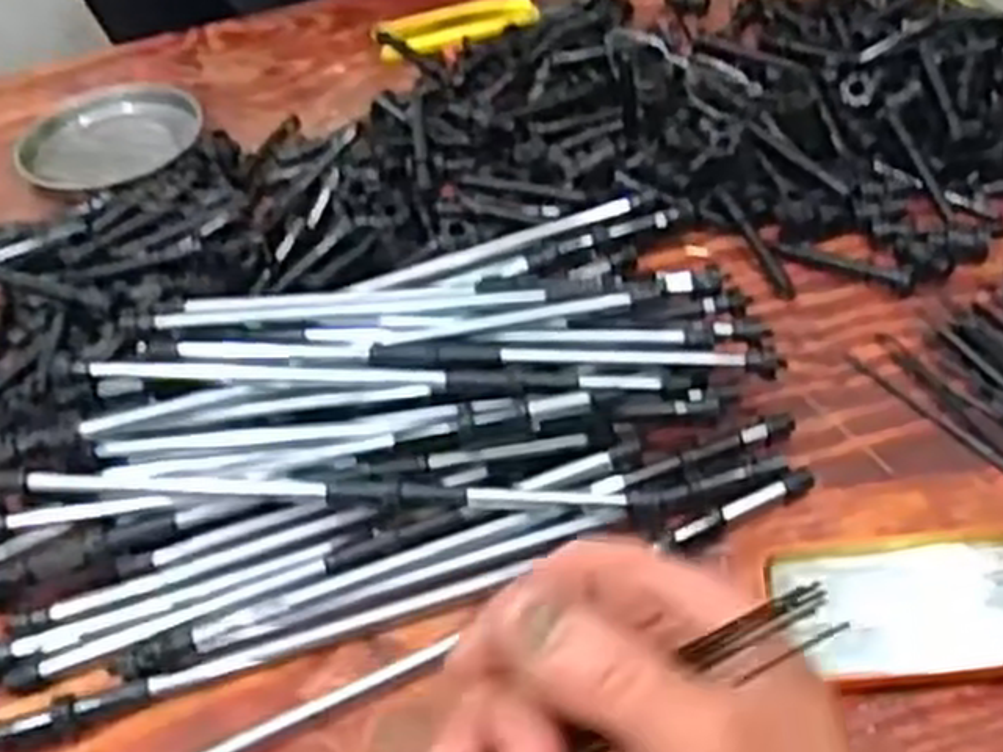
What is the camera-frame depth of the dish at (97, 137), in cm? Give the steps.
Opposite edges: (13, 163), (203, 110)
Actual span parallel to the image plane ≈ 15.0 cm
Apparent span = √((203 − 13)² + (163 − 110)²) = 197 px
Focal length ≈ 1160 px
Distance from the camera = focal length × actual span ÷ apparent span = 1160 × 15.0 ÷ 197 = 88.3 cm
